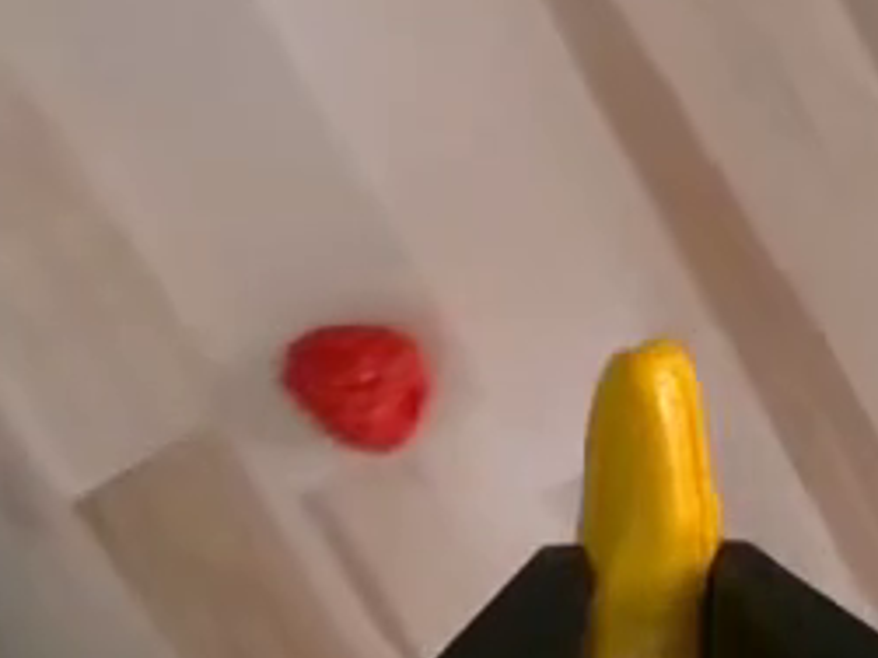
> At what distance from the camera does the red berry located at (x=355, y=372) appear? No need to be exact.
20 cm
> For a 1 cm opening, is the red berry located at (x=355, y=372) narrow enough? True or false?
false
